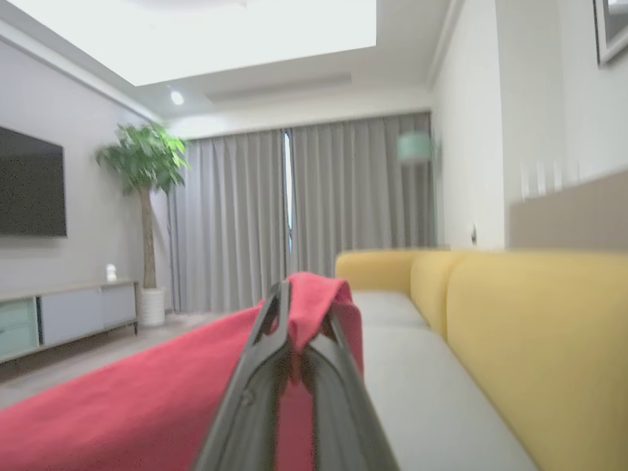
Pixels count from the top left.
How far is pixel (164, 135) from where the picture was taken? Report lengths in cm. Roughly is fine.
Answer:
330 centimeters
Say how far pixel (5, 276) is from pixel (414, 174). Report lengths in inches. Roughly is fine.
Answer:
139 inches
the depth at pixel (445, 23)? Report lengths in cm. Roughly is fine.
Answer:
267 centimeters
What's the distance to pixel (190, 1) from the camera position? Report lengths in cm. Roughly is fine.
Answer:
244 centimeters
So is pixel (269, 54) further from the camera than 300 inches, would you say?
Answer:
No
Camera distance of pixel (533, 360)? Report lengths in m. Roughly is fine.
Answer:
0.66 meters
